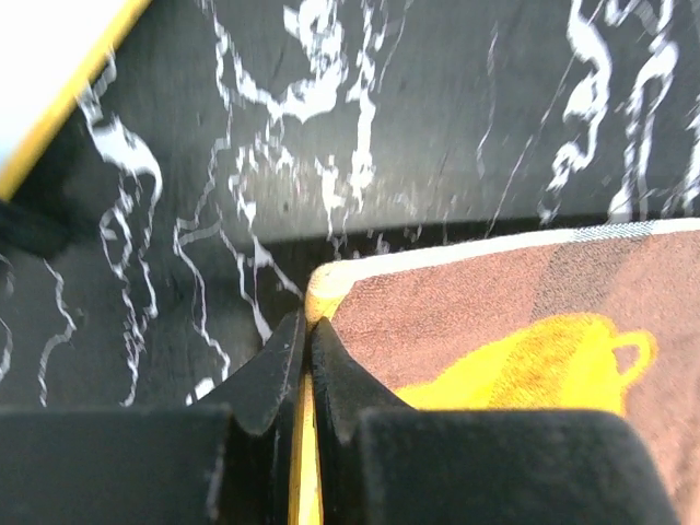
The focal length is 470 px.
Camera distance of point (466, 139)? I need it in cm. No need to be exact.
23 cm
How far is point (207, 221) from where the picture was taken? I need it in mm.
196 mm
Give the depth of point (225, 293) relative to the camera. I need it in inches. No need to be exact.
8 in
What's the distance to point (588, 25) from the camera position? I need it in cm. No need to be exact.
24 cm
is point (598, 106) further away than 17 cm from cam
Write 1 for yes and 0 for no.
1
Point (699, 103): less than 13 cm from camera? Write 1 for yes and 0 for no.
0
